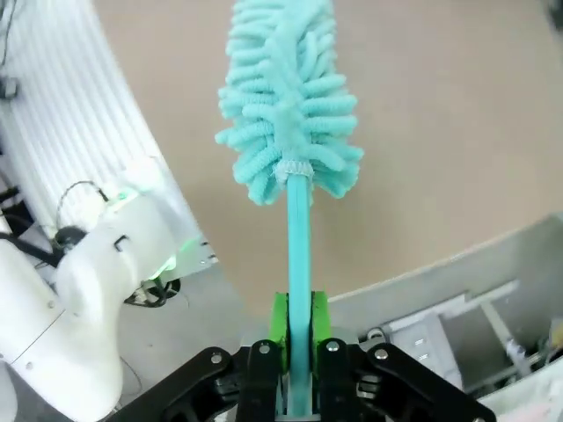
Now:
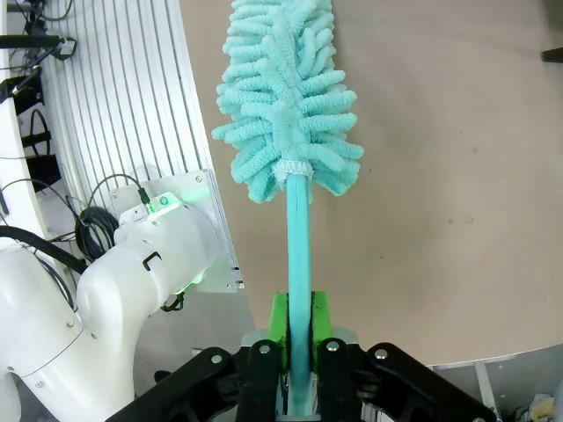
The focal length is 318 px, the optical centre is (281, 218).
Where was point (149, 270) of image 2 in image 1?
[120, 251]
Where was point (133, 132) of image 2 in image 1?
[83, 144]
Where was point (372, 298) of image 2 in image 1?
[327, 214]
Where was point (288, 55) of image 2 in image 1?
moved
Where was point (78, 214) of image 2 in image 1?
[52, 238]
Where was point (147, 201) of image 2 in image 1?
[107, 200]
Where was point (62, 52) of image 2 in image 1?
[6, 93]
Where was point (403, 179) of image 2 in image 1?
hidden
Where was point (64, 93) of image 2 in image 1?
[16, 130]
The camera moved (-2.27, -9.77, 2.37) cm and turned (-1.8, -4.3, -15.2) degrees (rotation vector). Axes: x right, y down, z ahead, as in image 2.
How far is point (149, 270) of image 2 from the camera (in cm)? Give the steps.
Match in image 1: (120, 251)
Lens distortion: too large to triangulate
Depth by eye ≈ 40.9 cm
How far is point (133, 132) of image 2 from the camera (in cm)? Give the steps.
Match in image 1: (83, 144)
Lens distortion: too large to triangulate
Depth by eye ≈ 54.1 cm
